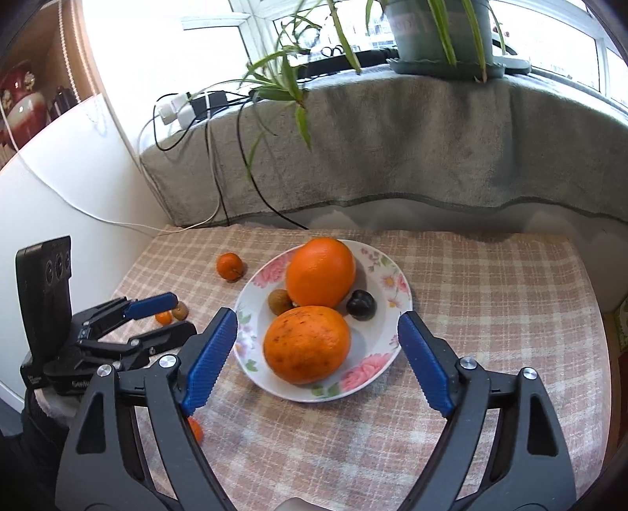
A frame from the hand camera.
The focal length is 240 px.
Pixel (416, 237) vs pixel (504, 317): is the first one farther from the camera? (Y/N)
Y

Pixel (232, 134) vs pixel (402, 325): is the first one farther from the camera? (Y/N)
Y

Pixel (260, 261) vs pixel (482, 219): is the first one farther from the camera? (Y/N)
Y

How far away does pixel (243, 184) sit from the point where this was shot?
0.372 metres

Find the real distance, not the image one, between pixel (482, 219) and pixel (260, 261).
0.315 metres

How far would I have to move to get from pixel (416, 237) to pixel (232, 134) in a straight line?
0.292 metres

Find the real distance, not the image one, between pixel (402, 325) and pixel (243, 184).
0.340 metres

